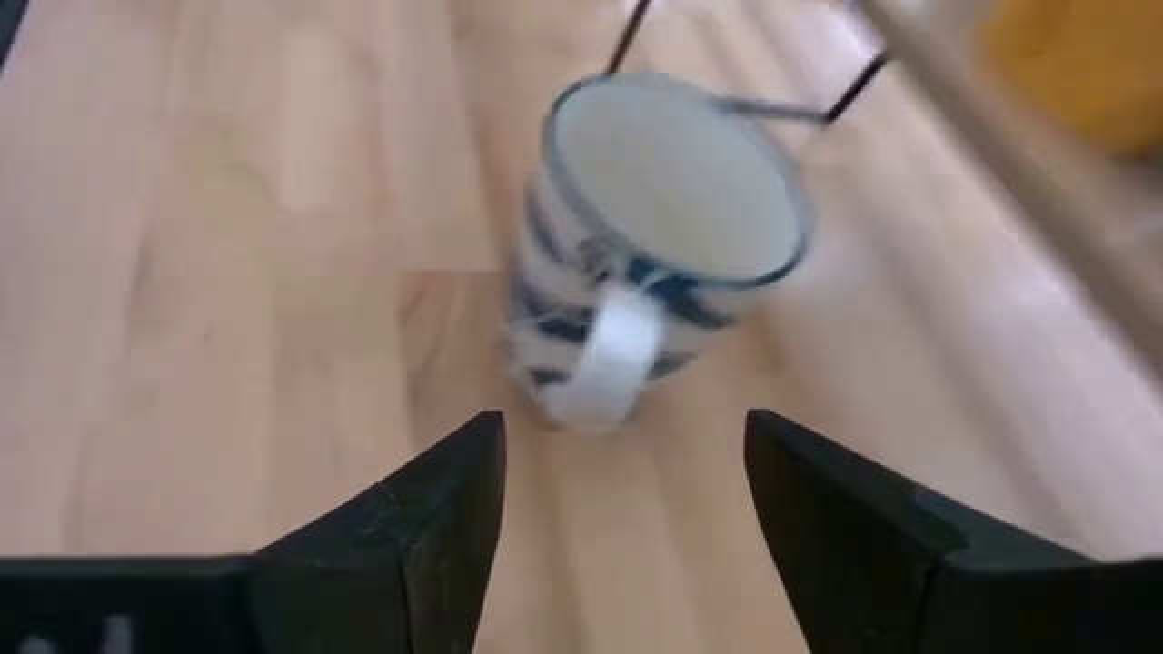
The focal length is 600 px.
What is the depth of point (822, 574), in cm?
8.1
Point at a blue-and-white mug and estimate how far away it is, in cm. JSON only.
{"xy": [624, 266], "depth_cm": 15.3}
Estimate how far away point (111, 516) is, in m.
0.17
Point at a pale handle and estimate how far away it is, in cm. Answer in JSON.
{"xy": [591, 400], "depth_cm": 15.5}
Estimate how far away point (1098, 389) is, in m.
0.38
